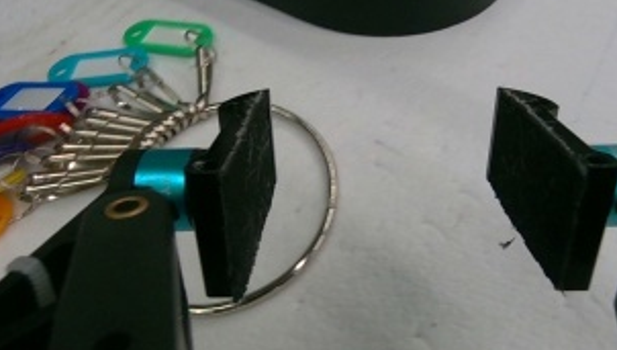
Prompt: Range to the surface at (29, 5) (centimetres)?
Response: About 25.3 cm from the camera.

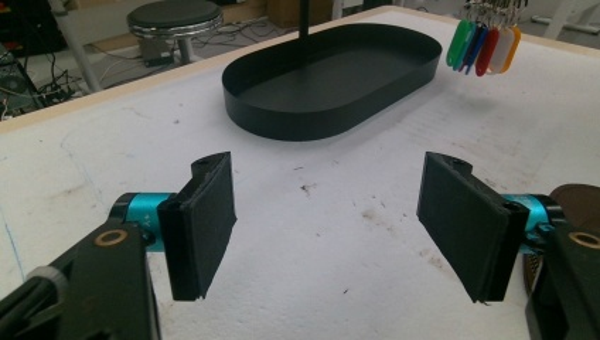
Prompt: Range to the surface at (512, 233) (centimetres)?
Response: About 7.1 cm from the camera.

